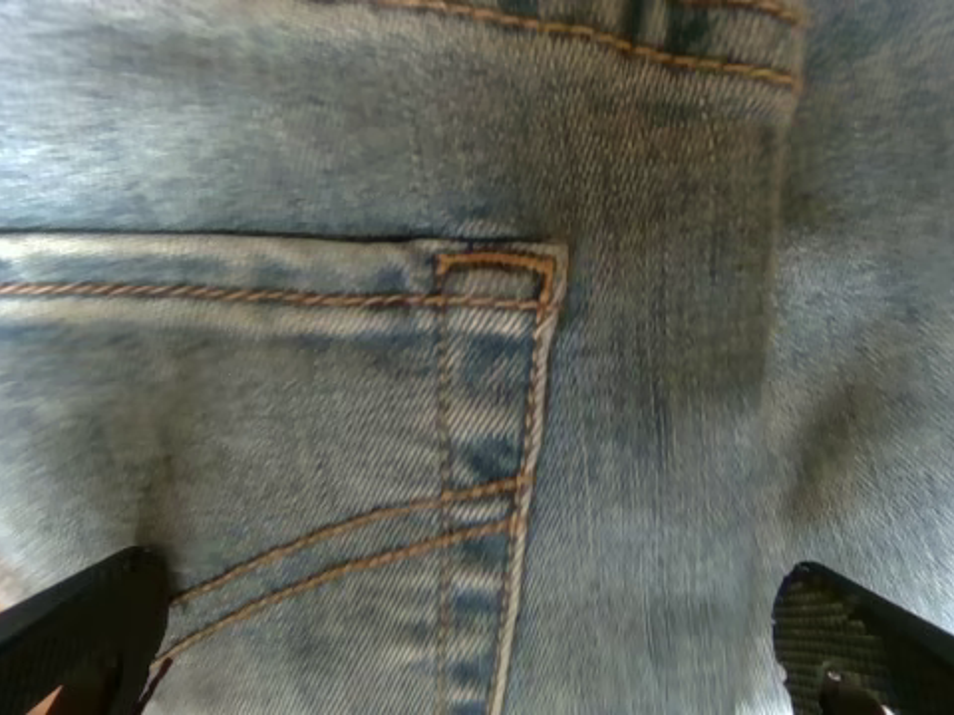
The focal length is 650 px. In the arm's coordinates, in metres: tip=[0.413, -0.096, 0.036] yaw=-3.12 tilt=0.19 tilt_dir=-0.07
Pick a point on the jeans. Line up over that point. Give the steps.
Jeans: at (509, 316)
Going straight down, the gripper lands at: (492, 501)
Gap right in the picture ≈ 0.002 m
Gap up in the picture ≈ 0.033 m
Picture right, in the arm's axes = (cos(yaw), sin(yaw)) = (cos(-3.12), sin(-3.12)) = (-1.000, -0.022)
Picture up, in the arm's axes = (-sin(yaw), cos(yaw)) = (0.022, -1.000)
Move = gap right · picture right + gap up · picture up = 0.002 · (-1.000, -0.022) + 0.033 · (0.022, -1.000) = (-0.001, -0.033) m
New position = tip + move = (0.413, -0.096) + (-0.001, -0.033) = (0.412, -0.129) m
Distance to move = √((-0.001)² + (-0.033)²) = 0.033 m
Lined up to begin with (within 0.02 m)? 0.033 ≥ 0.02, so no
